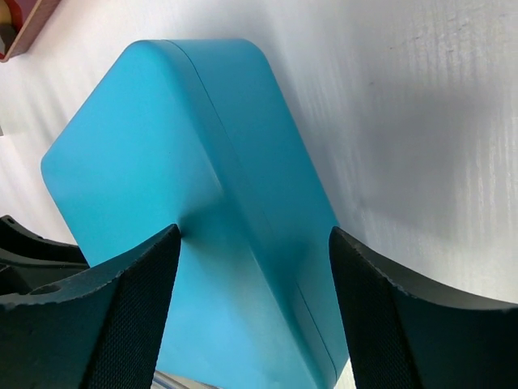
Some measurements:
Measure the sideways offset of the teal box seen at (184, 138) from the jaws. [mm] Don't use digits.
twenty-seven millimetres left

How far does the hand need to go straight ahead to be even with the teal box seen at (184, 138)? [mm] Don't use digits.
thirteen millimetres

